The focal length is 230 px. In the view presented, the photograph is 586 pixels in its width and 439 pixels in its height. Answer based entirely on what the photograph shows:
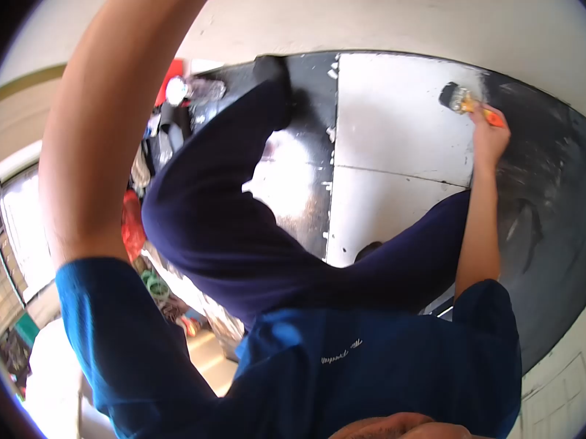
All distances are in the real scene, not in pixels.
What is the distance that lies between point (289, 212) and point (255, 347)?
1.636ft

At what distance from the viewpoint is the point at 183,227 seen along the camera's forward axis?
9.60 inches

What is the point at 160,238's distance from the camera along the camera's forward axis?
0.234m

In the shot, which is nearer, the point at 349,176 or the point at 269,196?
the point at 349,176

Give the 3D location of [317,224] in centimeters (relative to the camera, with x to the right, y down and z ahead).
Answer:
(7.7, 1.6, 71.3)

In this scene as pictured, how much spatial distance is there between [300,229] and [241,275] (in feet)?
1.469

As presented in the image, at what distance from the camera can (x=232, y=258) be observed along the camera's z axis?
301 mm

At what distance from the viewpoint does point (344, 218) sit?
674 millimetres

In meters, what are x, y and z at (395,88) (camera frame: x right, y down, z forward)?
(0.255, -0.336, 0.455)

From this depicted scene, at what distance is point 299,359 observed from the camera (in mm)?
207

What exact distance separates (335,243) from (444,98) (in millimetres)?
536

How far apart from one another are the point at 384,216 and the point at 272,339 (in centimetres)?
48.2

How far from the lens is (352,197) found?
24.84 inches

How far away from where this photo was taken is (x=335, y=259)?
741 mm

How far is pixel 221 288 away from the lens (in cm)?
32.2

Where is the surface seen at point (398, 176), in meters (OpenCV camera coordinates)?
(0.285, -0.117, 0.557)

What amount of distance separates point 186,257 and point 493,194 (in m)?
0.462

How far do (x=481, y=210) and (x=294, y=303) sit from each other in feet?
1.129

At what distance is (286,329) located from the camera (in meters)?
0.294
